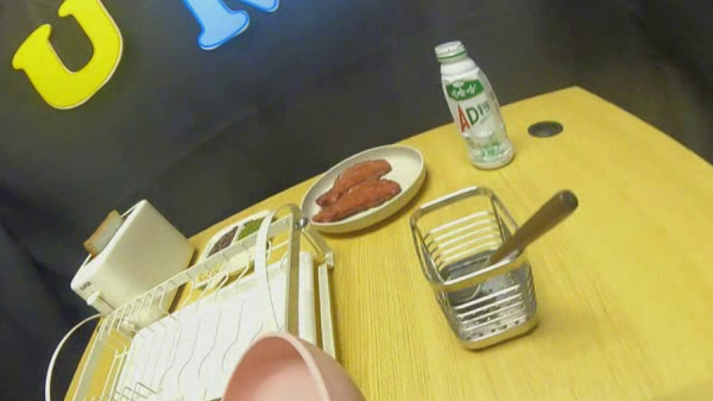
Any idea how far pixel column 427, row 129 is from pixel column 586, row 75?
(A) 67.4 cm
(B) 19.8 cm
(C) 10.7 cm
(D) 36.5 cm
(D) 36.5 cm
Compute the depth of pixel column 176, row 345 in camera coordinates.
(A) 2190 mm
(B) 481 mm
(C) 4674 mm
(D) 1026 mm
(B) 481 mm
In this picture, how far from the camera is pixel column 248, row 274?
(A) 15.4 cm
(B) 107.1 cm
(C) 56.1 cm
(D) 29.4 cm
(C) 56.1 cm
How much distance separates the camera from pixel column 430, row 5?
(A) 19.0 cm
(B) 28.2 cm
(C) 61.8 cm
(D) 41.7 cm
(C) 61.8 cm
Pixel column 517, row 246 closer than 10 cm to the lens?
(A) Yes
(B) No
(B) No
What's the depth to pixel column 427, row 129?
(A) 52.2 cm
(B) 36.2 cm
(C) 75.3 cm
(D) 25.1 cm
(C) 75.3 cm
